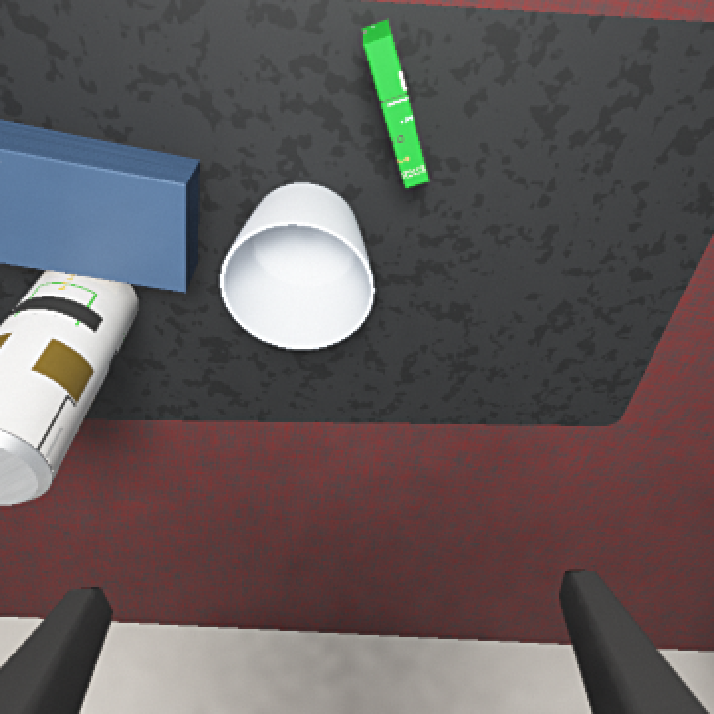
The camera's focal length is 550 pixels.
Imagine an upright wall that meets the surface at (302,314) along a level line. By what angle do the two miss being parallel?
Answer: 7°
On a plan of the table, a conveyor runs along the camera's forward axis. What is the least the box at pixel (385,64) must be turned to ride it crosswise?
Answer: 71°
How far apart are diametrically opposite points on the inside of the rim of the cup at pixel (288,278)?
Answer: 7.0 centimetres
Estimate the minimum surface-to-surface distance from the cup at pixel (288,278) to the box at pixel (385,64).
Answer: 3.2 centimetres
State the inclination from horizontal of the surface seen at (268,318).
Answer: 84°
